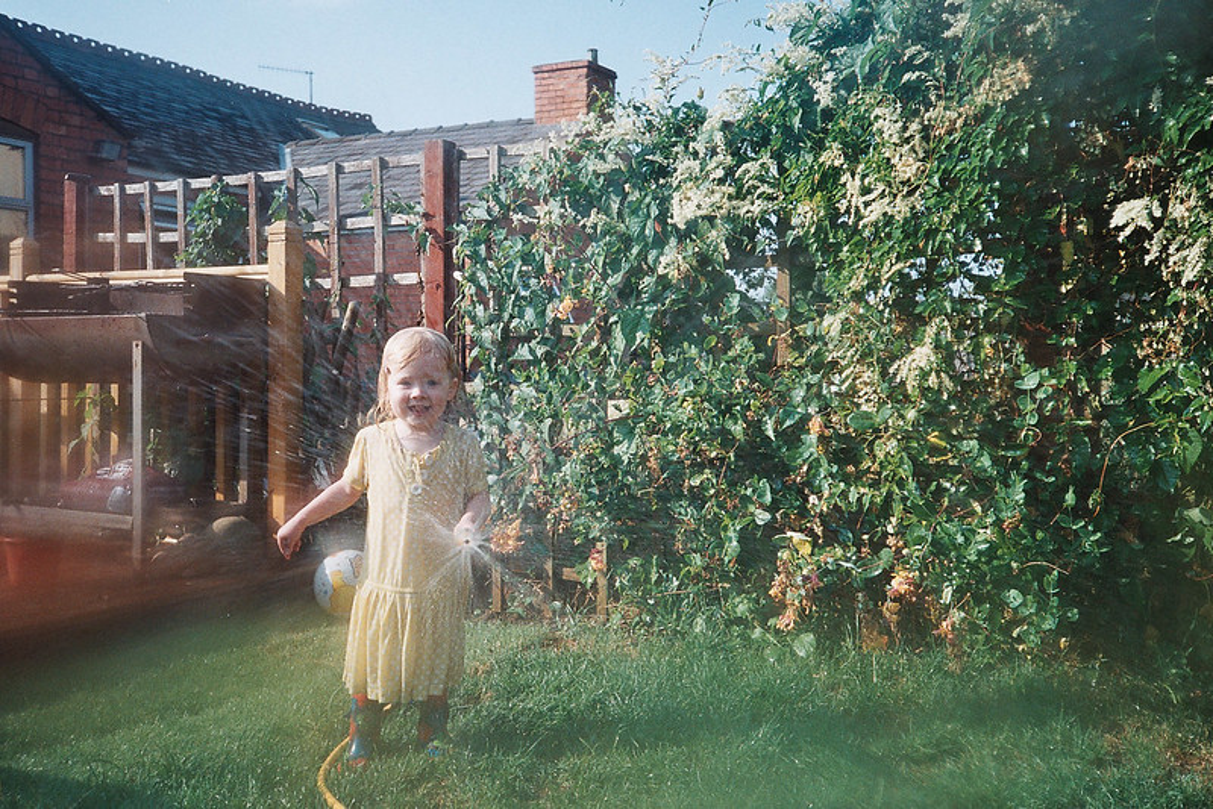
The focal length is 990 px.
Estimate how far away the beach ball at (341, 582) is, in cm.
484.4
